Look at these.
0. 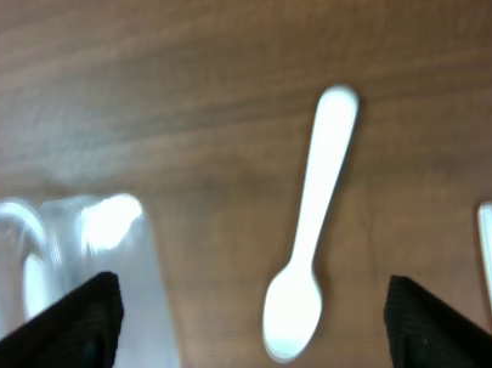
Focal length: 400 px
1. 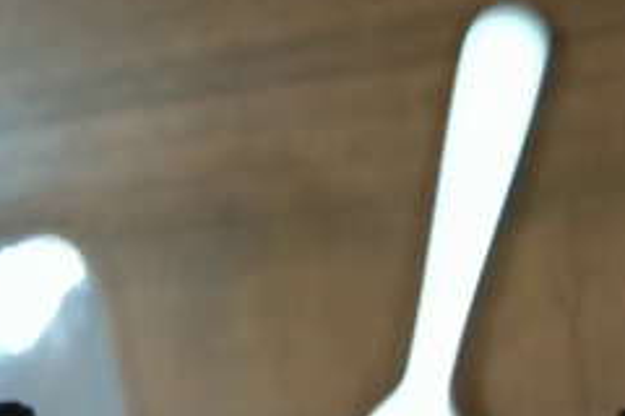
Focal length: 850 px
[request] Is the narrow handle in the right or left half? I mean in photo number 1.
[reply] right
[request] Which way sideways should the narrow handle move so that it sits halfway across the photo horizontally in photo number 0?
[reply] left
